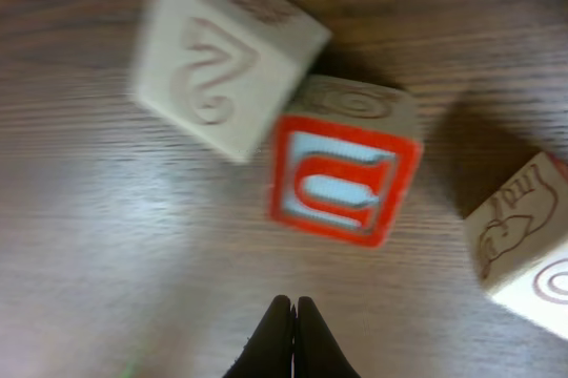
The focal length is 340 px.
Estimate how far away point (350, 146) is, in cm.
7.1
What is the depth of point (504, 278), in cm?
8.1
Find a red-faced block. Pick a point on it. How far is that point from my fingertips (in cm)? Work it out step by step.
Where the fingertips would meet: pixel (290, 313), depth ≈ 9.5 cm
Red-faced block: pixel (349, 146), depth ≈ 7.2 cm
Forward = object depth - fingertip depth = 7.2 - 9.5 = -2.3 cm
Right of the fingertips ≈ 1.2 cm
Down from the fingertips ≈ -4.4 cm
Total distance = √(forward² + right² + down²) = √((-2.3)² + 1.2² + (-4.4)²) = 5.1 cm
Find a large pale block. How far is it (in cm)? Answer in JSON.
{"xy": [548, 230], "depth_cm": 7.5}
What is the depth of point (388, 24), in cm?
8.3
